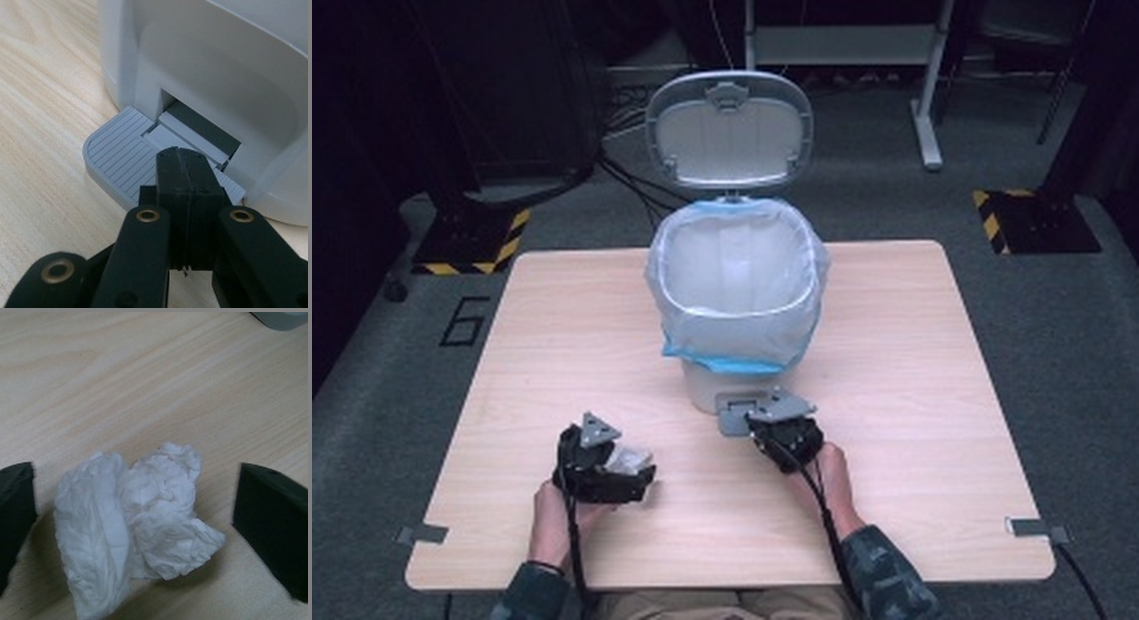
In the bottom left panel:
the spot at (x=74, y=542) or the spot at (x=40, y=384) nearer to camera the spot at (x=74, y=542)
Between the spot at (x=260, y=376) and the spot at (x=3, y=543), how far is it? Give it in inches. 5.6 inches
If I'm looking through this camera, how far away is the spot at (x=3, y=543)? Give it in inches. 2.5 inches
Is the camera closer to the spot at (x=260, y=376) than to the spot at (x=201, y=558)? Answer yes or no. no
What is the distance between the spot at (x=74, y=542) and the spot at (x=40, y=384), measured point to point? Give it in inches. 3.6 inches
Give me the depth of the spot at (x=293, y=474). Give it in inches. 5.1 inches
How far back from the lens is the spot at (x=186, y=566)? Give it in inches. 3.6 inches
